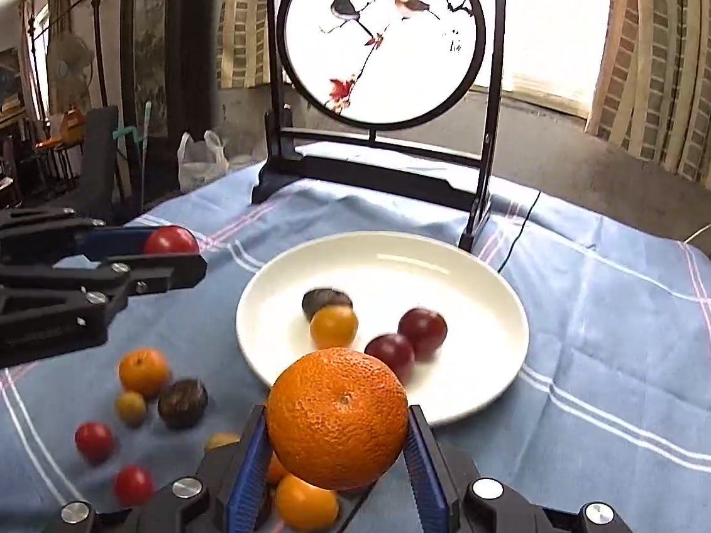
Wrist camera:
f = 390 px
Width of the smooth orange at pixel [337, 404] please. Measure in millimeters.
41

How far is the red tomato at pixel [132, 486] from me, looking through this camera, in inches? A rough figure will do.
8

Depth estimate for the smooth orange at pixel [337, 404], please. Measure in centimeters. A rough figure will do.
10

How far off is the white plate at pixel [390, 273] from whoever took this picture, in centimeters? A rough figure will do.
41

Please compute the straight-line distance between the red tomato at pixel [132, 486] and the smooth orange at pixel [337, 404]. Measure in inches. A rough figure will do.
7

